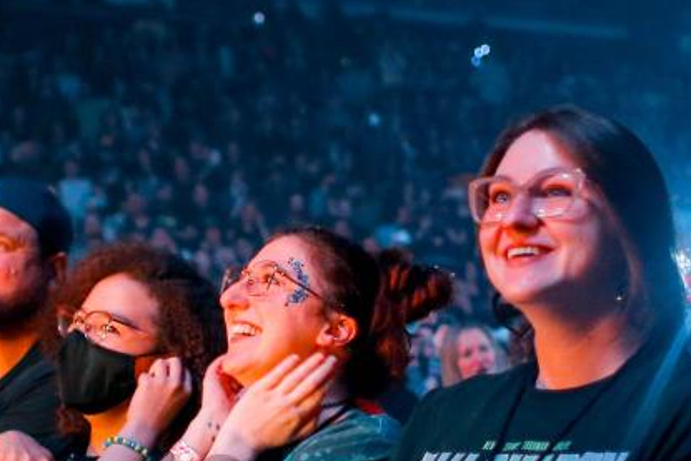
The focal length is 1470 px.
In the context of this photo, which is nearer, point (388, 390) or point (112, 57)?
point (388, 390)

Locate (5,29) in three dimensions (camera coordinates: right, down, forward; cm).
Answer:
(-407, -242, 1774)

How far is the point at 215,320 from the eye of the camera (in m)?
3.60

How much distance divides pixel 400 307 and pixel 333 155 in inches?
563

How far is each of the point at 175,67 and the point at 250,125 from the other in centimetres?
137

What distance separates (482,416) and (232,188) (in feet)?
41.4

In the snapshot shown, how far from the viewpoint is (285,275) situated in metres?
3.11

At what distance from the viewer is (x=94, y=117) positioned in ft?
53.5

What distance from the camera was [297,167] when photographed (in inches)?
649

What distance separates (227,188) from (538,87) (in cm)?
740

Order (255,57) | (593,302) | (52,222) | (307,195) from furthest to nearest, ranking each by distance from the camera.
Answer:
(255,57)
(307,195)
(52,222)
(593,302)

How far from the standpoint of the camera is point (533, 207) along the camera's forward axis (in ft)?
8.92

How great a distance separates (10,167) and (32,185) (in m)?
10.3

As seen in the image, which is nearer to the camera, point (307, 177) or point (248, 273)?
point (248, 273)

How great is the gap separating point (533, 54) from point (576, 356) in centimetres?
1997

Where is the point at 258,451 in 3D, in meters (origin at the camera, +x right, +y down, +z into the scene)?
(-0.16, 0.42, 2.83)

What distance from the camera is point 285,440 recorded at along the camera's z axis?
2.83 m

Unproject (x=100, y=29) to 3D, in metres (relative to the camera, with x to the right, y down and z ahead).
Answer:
(-3.04, -2.51, 18.33)

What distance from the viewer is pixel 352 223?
1509cm

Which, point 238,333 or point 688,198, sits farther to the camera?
point 688,198

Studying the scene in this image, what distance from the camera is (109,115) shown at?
53.1 ft

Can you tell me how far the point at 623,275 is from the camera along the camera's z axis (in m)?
2.72

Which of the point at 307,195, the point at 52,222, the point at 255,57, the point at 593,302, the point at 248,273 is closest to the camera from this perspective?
the point at 593,302
